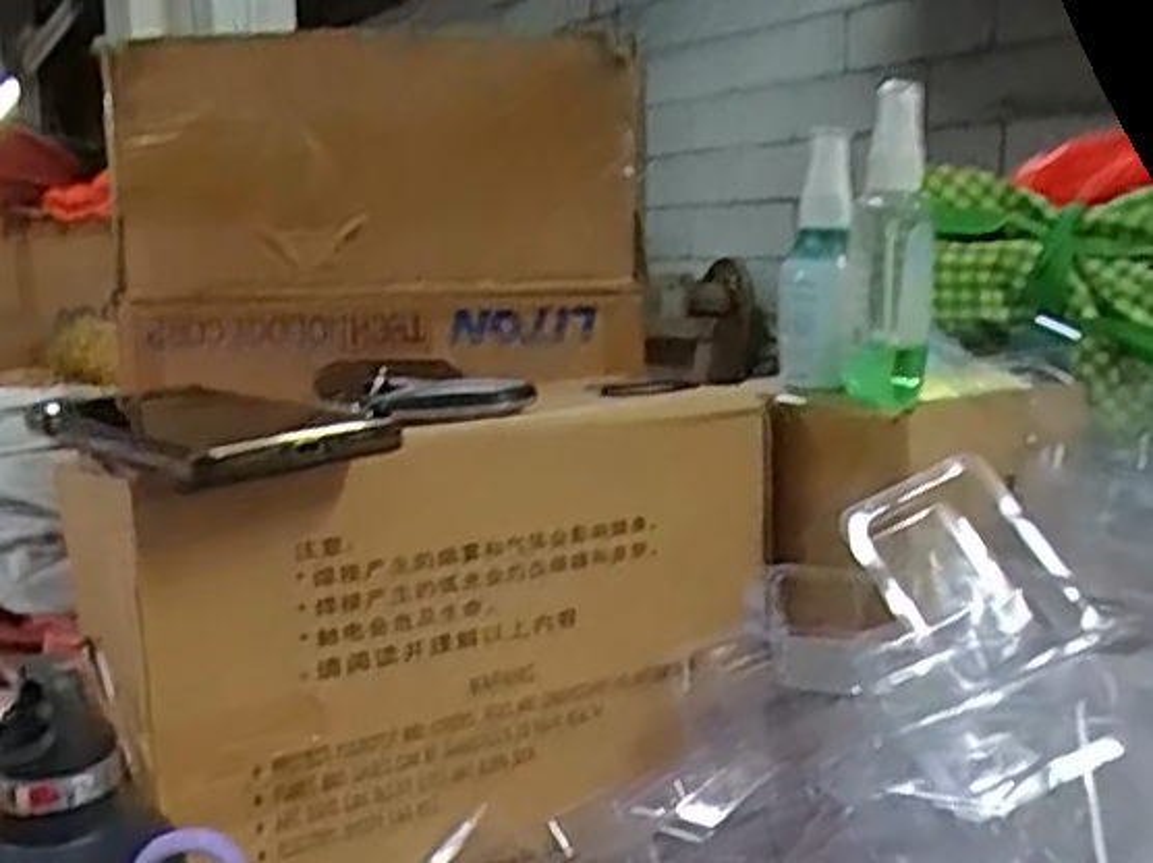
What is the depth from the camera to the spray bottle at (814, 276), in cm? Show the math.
Opposite edges: (822, 126), (807, 391)
Physical size across the view: about 12.5 cm
Size in the image = sqrt((822 - 807)^2 + (391 - 126)^2) = 265 px
Focal length: about 1190 px
Distance from the camera = focal length * physical size / size in the image = 1190 * 12.5 / 265 = 56.1 cm
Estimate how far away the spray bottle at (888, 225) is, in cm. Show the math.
Opposite edges: (896, 78), (886, 410)
Physical size across the view: about 14.8 cm
Size in the image = sqrt((896 - 886)^2 + (410 - 78)^2) = 332 px
Distance from the camera = focal length * physical size / size in the image = 1190 * 14.8 / 332 = 53.0 cm
